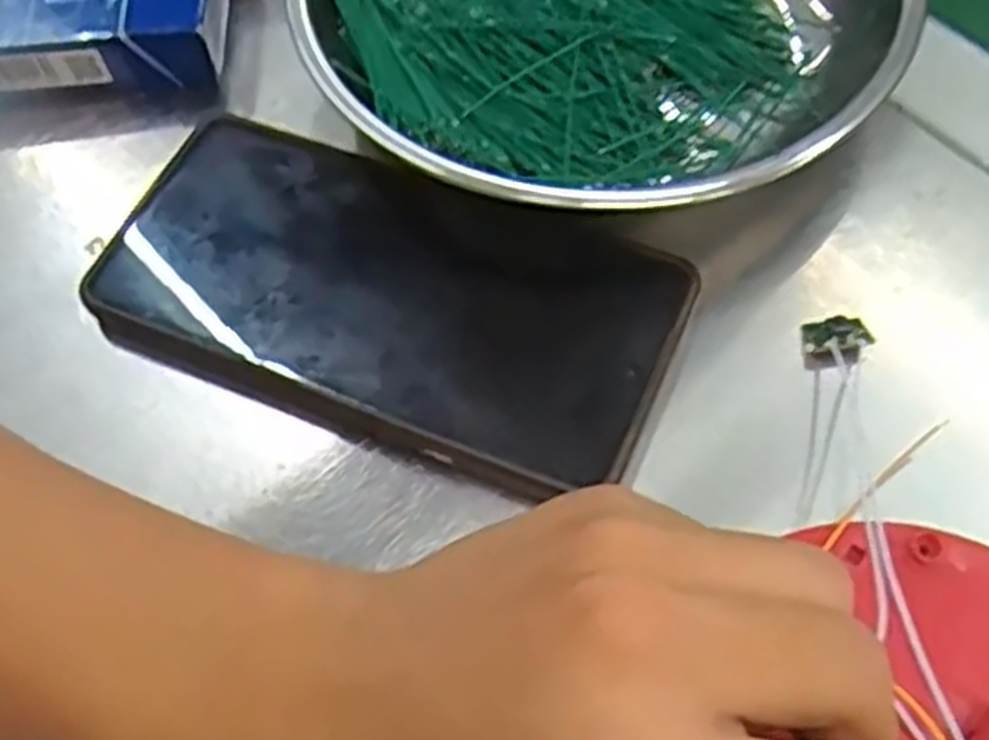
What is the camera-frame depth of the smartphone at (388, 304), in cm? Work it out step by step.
Edges: (124, 221), (657, 398)
Physical size parallel to the image plane ≈ 15.9 cm
Size in pixels = √((657 − 124)² + (398 − 221)²) = 562 px
Focal length ≈ 990 px
Depth = focal length × physical size / size in pixels = 990 × 15.9 / 562 = 28.0 cm
